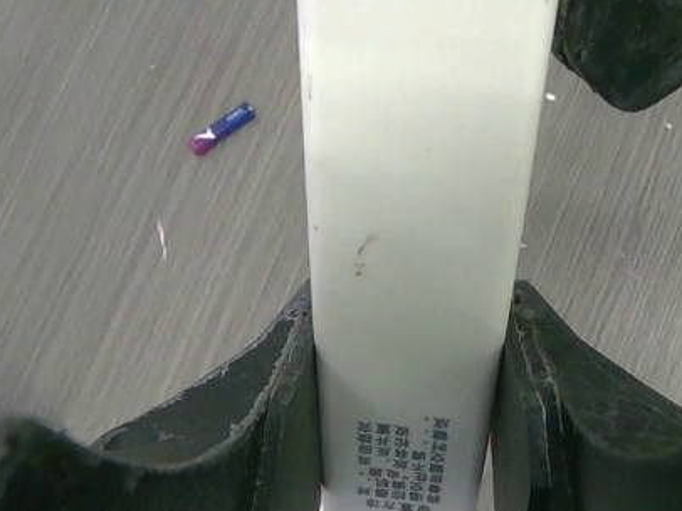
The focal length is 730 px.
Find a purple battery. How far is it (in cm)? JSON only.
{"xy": [242, 115], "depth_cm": 42.6}
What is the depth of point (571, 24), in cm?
8.3
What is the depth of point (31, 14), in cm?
49.6
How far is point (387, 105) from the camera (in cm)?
8.9
